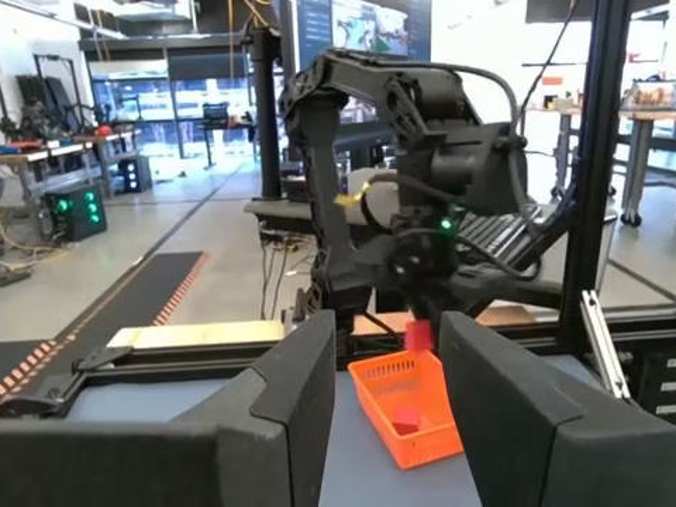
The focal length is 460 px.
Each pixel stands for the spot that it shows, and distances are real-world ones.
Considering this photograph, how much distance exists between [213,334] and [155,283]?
9.379ft

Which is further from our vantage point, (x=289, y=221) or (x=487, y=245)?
(x=289, y=221)

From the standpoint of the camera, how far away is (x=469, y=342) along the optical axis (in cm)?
8.6

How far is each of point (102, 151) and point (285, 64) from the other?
5.168 metres

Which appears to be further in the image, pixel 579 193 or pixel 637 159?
pixel 637 159

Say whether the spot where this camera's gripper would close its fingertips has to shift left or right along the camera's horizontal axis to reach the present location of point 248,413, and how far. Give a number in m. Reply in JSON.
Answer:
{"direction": "left", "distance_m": 0.024}

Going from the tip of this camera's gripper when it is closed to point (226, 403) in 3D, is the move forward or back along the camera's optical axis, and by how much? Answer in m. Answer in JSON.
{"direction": "back", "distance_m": 0.045}

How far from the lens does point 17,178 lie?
424.4cm

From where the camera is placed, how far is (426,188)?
40.7 cm

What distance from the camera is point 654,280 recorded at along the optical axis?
3041mm

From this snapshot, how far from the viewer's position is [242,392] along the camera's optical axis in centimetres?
6.7

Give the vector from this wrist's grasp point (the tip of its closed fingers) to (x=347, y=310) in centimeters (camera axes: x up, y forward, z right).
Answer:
(-6.4, 56.2, 0.2)

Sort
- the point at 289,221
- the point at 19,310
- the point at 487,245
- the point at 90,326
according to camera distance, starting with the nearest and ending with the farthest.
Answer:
1. the point at 487,245
2. the point at 289,221
3. the point at 90,326
4. the point at 19,310

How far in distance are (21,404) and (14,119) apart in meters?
5.282

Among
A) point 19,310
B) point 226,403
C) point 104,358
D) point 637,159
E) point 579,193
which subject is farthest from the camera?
point 637,159

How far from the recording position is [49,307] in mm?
3074

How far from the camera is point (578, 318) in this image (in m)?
0.673

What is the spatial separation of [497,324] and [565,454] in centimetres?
77.1

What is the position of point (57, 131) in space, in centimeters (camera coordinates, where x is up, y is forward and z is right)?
(130.3, 490.1, -300.7)

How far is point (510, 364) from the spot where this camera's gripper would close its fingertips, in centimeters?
3.7

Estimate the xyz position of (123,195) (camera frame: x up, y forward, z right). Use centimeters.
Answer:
(74.5, 585.6, -274.3)

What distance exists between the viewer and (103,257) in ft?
13.222

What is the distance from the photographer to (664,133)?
4.246 metres

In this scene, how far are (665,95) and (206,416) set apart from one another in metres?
5.032

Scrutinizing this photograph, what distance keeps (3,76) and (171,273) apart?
3016mm

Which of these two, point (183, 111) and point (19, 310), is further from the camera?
point (183, 111)

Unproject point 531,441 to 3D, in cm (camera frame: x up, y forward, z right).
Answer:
(-2.7, 6.4, 2.8)
